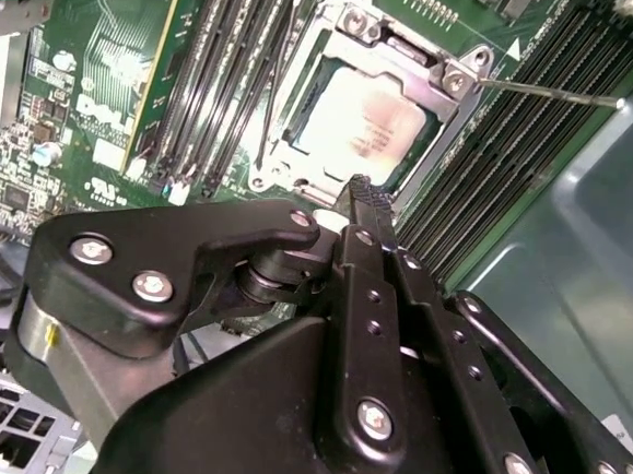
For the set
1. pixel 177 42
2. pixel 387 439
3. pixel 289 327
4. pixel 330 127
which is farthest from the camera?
pixel 330 127

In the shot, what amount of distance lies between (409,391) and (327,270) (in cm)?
4.2

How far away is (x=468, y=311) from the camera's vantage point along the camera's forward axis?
11.3cm

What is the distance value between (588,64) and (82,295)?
19.2cm

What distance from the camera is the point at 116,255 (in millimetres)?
73

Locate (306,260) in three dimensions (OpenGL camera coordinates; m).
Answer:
(-0.002, -0.006, -0.110)

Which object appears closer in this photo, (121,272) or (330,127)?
(121,272)

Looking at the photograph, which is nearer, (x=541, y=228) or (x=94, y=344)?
(x=94, y=344)

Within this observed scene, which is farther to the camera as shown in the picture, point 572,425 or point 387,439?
point 572,425

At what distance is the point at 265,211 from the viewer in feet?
0.36

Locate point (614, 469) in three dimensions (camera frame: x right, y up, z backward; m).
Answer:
(0.056, -0.044, -0.079)

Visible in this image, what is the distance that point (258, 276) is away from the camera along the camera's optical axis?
0.11 metres

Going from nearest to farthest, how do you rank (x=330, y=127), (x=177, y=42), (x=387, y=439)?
1. (x=387, y=439)
2. (x=177, y=42)
3. (x=330, y=127)

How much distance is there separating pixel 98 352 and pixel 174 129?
0.458 ft

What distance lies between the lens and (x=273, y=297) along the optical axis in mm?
111

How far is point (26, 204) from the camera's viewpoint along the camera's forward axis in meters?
0.22

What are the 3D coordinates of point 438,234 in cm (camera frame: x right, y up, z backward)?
(6.1, 0.1, -21.4)

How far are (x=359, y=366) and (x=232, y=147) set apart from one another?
0.477ft

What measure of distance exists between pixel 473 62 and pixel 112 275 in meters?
0.16

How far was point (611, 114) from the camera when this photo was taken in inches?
7.12

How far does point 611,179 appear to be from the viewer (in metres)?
0.17

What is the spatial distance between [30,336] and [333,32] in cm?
14.1

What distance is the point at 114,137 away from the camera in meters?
0.20
